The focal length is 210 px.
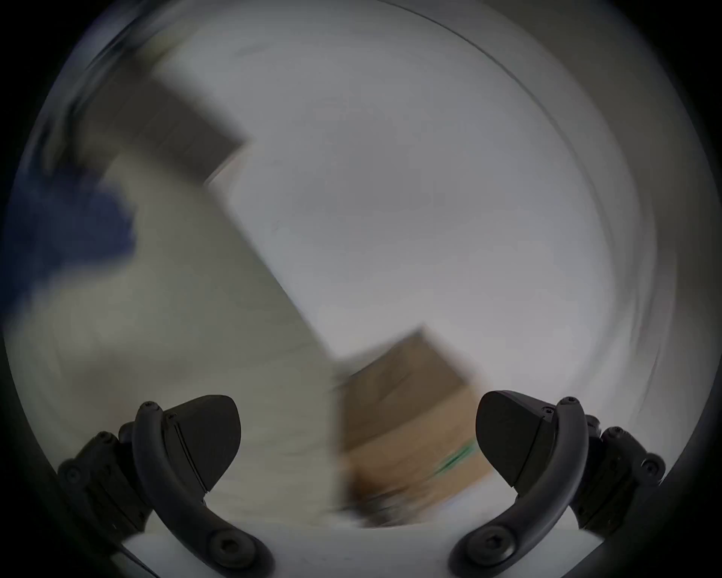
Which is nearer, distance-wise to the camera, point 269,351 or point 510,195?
point 269,351

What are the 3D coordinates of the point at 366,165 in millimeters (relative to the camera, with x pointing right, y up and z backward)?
(32, 710, -1093)

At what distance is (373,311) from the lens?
1.125 metres

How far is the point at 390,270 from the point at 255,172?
99.3 centimetres

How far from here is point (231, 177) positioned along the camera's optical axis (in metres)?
1.048

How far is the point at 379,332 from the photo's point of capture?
113.1 cm

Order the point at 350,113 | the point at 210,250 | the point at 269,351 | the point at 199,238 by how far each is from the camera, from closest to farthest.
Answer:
the point at 199,238 < the point at 210,250 < the point at 269,351 < the point at 350,113

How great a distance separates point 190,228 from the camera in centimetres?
52.3

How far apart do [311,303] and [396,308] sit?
1.490ft

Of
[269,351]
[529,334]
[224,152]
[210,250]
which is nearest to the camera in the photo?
[210,250]

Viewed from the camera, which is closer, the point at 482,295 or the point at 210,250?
the point at 210,250

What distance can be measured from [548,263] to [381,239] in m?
1.293

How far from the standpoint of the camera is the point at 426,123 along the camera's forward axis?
109.5cm

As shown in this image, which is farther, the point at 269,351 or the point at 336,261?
the point at 336,261

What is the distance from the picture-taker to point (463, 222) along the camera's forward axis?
3.717 ft

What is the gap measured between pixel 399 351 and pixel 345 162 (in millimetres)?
1091

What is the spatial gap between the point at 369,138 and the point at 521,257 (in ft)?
4.083

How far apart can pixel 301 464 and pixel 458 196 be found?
1.484 m

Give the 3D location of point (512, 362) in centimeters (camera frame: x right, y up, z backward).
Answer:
(104.3, -50.6, -118.0)

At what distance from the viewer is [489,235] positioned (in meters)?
1.144

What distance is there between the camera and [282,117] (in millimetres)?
1045

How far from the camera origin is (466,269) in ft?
3.749

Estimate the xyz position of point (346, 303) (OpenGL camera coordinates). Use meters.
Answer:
(-0.077, -0.071, -1.117)
